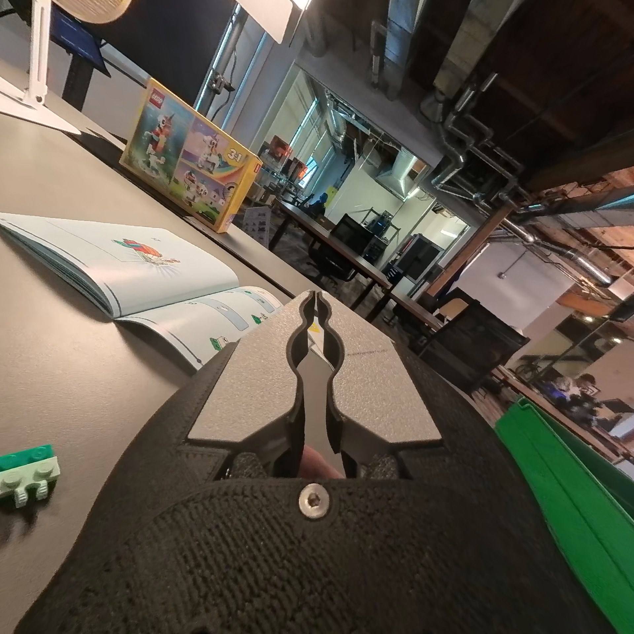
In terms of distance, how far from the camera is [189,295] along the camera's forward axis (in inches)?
10.08

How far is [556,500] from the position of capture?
22.0 cm

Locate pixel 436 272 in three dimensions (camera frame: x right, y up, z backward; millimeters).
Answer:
(2046, 769, -4571)

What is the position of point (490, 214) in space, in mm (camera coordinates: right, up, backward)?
(2993, 1774, -4588)

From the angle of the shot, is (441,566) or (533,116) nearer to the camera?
(441,566)

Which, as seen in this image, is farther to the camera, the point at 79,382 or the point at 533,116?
the point at 533,116

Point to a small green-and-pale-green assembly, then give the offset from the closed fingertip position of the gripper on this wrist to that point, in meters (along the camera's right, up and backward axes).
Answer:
(25, 472), offset (-0.107, -0.071, 0.055)

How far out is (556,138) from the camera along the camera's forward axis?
3.534 m

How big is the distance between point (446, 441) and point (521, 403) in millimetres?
372

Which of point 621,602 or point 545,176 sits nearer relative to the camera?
point 621,602

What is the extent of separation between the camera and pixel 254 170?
46.0cm

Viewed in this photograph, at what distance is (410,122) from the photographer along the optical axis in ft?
13.923

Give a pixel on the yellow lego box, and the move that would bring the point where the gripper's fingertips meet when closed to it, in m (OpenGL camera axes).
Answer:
(188, 161), offset (-0.210, 0.242, -0.283)

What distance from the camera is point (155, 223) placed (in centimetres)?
35.2

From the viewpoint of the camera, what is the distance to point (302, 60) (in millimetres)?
4321

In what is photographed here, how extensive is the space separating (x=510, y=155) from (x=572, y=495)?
538.2cm

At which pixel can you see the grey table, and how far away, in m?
(68, 360), 0.146 m

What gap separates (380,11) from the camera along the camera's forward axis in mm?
3329

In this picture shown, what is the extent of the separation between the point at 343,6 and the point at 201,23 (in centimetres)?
340.0

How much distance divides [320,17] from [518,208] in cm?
390.3
